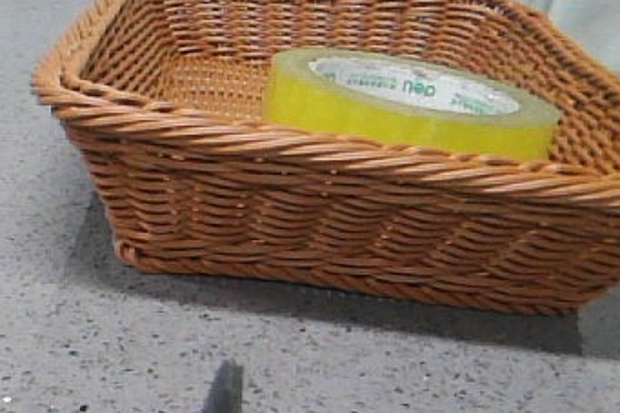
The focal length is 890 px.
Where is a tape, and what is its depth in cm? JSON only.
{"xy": [322, 97], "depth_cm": 31.1}
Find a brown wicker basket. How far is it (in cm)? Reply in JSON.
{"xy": [153, 82], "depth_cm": 46.4}
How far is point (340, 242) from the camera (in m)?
0.301
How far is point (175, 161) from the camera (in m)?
0.274
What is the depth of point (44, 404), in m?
0.245
